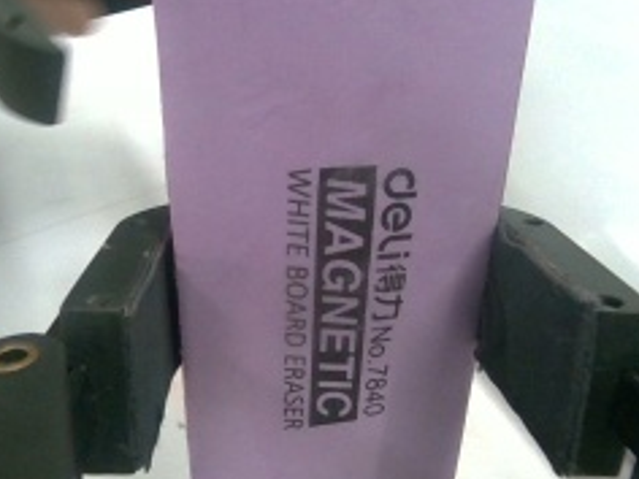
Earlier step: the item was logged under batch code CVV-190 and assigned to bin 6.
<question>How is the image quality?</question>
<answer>Bright background, slightly soft and low-resolution.</answer>
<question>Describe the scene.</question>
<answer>A purple Deli magnetic whiteboard eraser is held upright between two dark gripper jaws. Its printed text runs sideways down the face. The background is pale and mostly plain, with a blurry dark part at the upper left.</answer>
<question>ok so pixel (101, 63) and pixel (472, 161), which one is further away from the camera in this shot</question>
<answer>Pixel (101, 63).</answer>
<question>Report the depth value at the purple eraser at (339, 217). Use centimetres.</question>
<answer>~8.2 centimeters.</answer>
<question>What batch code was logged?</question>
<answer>CVV-190</answer>
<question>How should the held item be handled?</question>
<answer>Grip it gently but firmly by its sides so it doesn't slip or get squashed.</answer>
